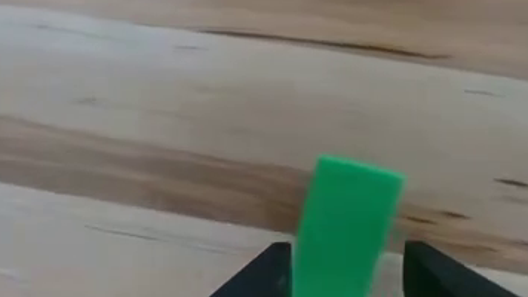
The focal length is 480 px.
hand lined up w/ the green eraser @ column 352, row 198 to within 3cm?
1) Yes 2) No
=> 1
